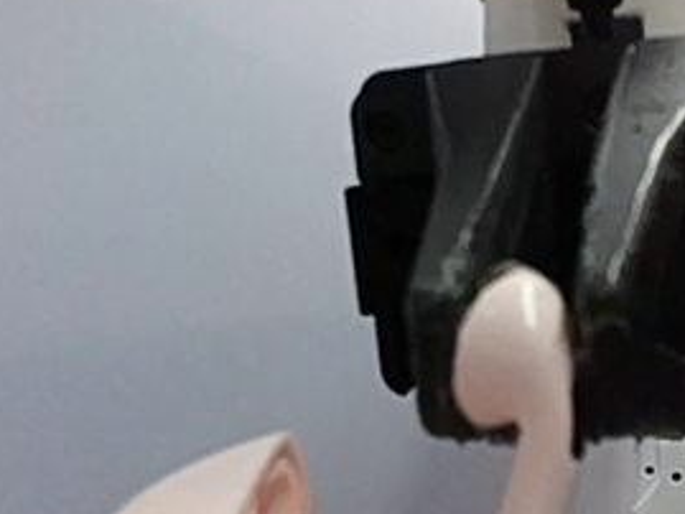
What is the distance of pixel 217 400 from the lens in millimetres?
820

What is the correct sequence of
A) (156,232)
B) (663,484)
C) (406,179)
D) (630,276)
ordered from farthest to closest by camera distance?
(156,232), (663,484), (406,179), (630,276)

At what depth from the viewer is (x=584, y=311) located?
74 millimetres

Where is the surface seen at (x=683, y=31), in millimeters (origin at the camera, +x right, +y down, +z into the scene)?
(64, -44, 151)

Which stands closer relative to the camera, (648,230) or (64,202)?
(648,230)

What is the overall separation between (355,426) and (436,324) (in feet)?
2.406

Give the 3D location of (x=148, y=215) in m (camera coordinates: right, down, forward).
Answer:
(-0.191, -0.042, 0.833)

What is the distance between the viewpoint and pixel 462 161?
10.4 centimetres

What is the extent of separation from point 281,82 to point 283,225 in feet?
0.449

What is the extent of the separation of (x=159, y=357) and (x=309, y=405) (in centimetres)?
15.8

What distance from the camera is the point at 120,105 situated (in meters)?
0.840

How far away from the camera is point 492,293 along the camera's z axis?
0.078 metres

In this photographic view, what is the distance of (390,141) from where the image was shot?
0.157 meters

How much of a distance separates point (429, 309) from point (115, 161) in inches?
31.61

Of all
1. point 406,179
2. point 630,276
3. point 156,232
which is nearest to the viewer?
point 630,276

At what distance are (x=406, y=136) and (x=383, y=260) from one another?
0.094ft

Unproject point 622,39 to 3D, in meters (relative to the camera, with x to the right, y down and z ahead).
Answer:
(0.052, -0.042, 0.152)

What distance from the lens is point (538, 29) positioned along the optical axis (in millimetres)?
157

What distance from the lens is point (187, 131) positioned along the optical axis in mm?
827

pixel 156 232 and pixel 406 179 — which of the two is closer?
pixel 406 179

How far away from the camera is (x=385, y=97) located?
0.506 ft

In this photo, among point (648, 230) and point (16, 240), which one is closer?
point (648, 230)

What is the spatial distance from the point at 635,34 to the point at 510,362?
10.1cm
